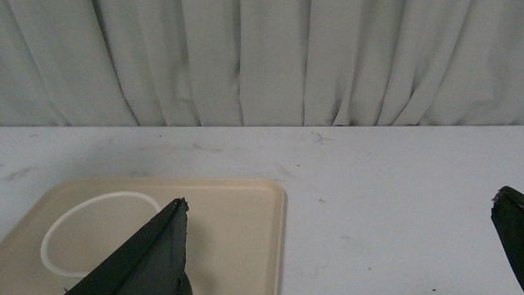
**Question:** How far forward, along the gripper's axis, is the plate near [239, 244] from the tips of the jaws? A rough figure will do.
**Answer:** Roughly 0.22 metres.

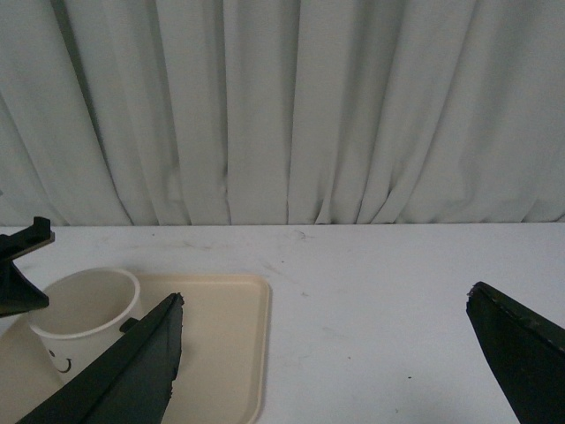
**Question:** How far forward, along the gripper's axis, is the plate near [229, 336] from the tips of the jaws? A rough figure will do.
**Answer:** Roughly 0.21 metres.

